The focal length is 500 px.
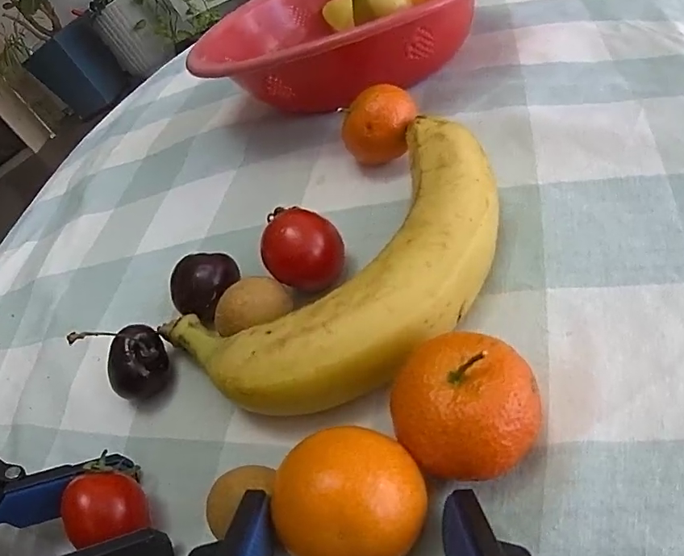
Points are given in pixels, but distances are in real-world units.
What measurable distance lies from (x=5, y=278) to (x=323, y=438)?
365 millimetres

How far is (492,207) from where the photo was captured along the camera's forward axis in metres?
0.16

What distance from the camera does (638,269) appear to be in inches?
5.61

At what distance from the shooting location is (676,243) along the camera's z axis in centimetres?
14.3

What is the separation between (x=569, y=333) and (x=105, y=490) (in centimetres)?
15.5

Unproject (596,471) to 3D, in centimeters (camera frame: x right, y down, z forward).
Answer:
(6.7, 4.8, 10.9)

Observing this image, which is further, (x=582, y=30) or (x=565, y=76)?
(x=582, y=30)

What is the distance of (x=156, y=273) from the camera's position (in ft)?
0.81

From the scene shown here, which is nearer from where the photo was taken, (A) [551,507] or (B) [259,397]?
(A) [551,507]

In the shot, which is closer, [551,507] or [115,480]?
[551,507]

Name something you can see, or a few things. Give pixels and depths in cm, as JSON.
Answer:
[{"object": "orange", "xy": [350, 502], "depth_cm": 9.7}, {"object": "stemmed tangerine", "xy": [467, 405], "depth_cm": 10.7}]

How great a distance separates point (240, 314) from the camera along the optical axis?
167 mm

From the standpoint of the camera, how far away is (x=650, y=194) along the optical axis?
15.9 centimetres

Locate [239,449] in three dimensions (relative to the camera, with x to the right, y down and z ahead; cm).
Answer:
(-3.5, 5.7, 15.7)

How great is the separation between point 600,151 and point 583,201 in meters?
0.03

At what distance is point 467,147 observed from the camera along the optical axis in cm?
17.2

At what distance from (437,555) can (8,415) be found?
9.89 inches

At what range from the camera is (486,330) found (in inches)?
5.93
